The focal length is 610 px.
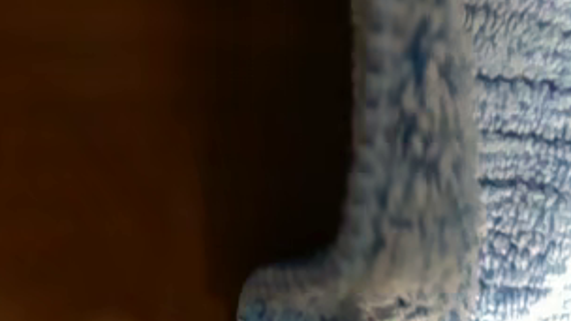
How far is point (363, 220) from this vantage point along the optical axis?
7.9cm

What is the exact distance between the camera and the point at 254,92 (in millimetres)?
67

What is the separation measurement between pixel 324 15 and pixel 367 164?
2.0cm

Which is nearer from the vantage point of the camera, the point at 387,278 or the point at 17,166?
the point at 17,166

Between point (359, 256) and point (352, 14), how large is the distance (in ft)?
0.101

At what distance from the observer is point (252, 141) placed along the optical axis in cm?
6.9

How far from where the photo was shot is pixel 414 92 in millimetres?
75

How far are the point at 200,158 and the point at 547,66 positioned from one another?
0.056 metres

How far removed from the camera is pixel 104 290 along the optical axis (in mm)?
68

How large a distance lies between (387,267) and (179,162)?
32 millimetres

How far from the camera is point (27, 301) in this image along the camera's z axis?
64 mm

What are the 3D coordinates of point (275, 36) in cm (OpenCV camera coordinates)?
(-0.1, -1.3, 6.6)

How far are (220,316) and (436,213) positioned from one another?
0.105 feet

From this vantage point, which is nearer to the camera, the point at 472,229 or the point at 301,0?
the point at 301,0

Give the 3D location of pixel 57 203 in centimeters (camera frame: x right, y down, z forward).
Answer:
(-2.3, 0.4, 6.1)

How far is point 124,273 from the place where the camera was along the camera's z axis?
0.224 ft

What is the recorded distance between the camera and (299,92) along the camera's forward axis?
0.070 metres

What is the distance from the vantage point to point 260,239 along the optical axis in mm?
75

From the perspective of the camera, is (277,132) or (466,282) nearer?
(277,132)

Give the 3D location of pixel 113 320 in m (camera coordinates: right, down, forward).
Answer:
(-0.020, 0.018, 0.070)
